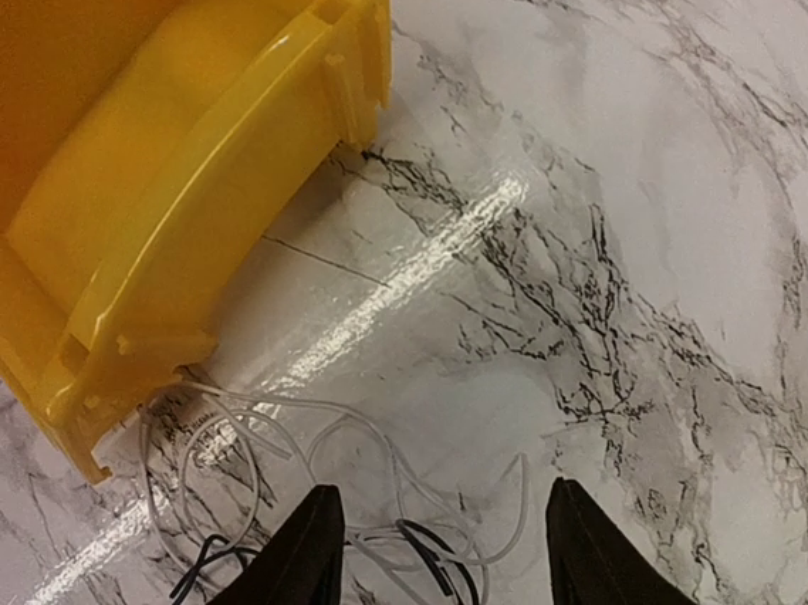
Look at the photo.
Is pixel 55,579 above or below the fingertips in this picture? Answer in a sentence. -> Pixel 55,579 appears below the fingertips in the picture.
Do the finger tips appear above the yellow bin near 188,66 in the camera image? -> No.
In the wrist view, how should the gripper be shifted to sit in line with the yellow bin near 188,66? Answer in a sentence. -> The lateral and vertical move bringing the gripper in line with the yellow bin near 188,66 is 10 centimeters left and 8 centimeters up.
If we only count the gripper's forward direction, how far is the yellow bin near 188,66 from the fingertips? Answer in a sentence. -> In the pointing direction, the distance still to close between the jaws and the yellow bin near 188,66 is 12 centimeters.
